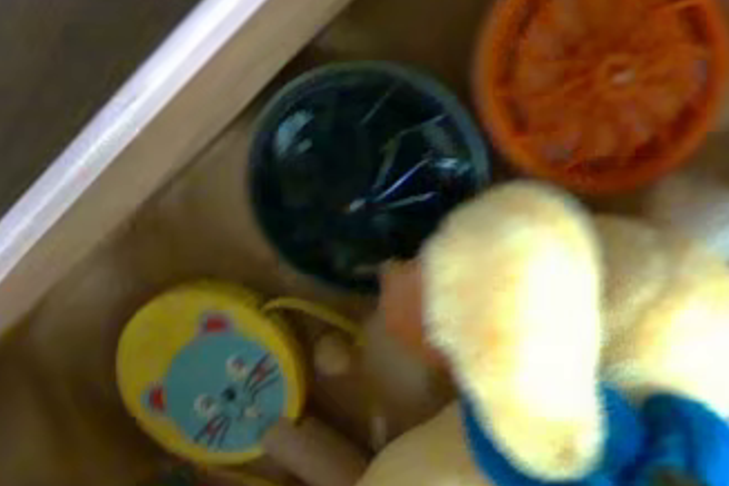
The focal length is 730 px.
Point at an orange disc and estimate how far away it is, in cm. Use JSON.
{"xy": [607, 43], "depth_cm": 14.5}
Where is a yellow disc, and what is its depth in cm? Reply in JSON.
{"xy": [210, 366], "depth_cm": 18.7}
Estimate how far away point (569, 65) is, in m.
0.146
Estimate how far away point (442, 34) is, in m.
0.165
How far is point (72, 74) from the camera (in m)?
0.174
